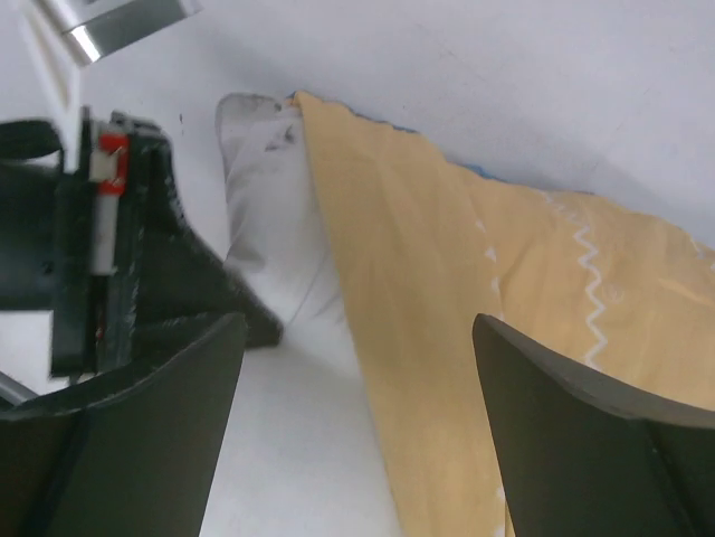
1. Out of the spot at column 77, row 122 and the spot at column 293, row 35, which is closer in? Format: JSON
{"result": "spot at column 77, row 122"}
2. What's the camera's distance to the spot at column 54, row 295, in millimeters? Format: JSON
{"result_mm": 149}
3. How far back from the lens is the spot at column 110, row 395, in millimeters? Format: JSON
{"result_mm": 78}
